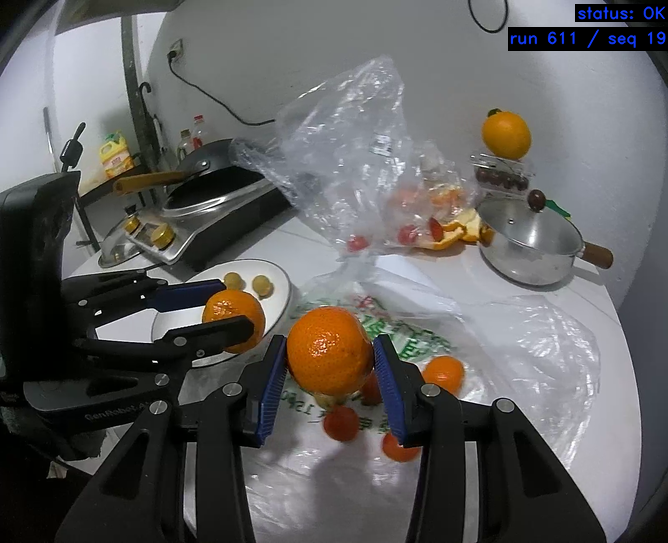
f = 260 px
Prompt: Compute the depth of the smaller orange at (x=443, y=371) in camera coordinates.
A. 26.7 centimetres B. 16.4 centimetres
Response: B

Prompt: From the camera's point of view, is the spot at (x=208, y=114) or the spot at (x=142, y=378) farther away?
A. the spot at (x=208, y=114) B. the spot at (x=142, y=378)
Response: A

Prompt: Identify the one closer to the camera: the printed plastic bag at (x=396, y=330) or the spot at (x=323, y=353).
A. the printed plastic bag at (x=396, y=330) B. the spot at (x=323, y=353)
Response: B

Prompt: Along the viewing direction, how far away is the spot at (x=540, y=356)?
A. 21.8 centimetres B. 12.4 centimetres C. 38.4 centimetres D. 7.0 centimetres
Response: B

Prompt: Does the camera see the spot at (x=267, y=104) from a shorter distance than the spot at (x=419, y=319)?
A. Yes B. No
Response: B

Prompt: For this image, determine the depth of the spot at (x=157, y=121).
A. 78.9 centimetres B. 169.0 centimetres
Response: A

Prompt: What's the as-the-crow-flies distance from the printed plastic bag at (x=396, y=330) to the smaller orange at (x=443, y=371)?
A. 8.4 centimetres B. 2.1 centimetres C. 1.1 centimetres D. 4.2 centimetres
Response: A

